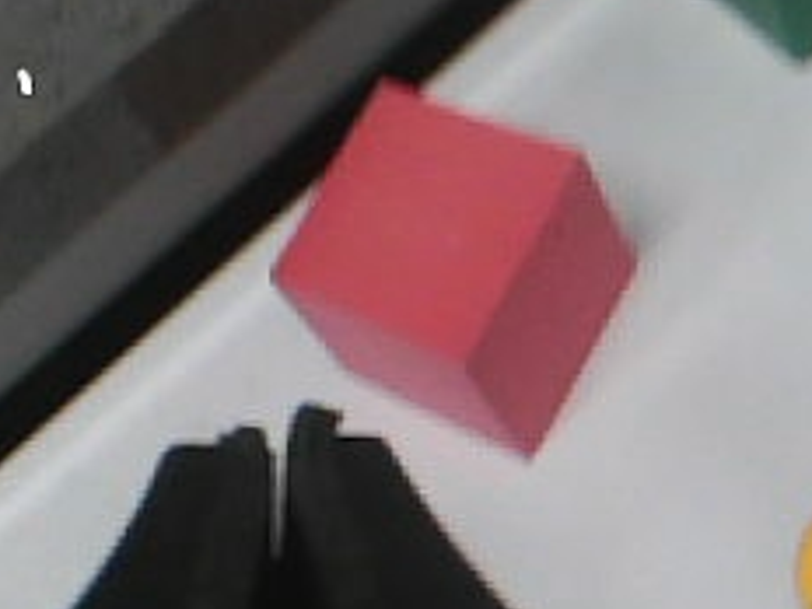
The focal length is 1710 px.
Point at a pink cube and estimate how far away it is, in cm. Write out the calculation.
Pixel: (460, 260)
Edges: (323, 185), (601, 332)
Size in the image = sqrt((601 - 323)^2 + (332 - 185)^2) = 314 px
Real size ≈ 8.1 cm
Depth = focal length * real size / size in the image = 1710 * 8.1 / 314 = 44.1 cm
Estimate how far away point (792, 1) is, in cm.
44.0
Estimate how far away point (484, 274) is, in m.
0.402
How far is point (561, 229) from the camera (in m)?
0.410
